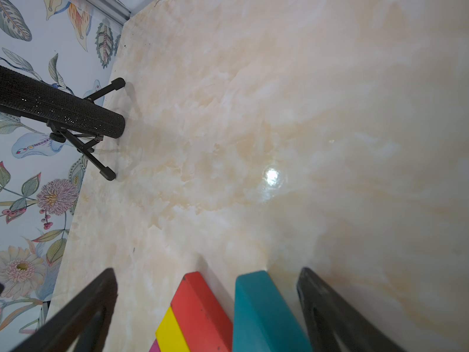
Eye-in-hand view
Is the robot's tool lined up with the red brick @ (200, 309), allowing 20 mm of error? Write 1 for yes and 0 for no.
0
